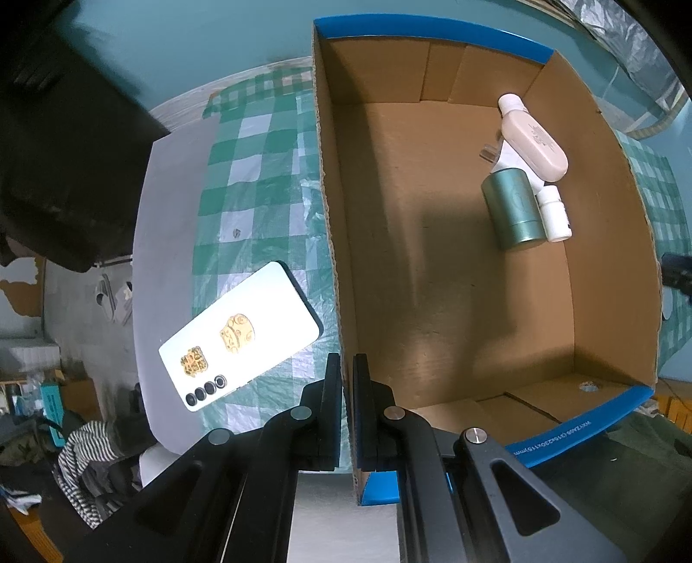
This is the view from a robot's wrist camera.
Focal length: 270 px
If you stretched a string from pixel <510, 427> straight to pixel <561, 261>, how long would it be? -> I get 16.4 centimetres.
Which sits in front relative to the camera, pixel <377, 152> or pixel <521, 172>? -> Looks like pixel <521, 172>.
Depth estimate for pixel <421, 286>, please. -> Approximately 20.3 centimetres.
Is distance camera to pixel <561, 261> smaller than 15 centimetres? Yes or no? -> no
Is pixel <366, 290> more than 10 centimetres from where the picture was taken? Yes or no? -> yes
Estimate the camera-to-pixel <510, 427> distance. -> The depth is 13.8 centimetres.
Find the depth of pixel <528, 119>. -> That's 15.2 centimetres.
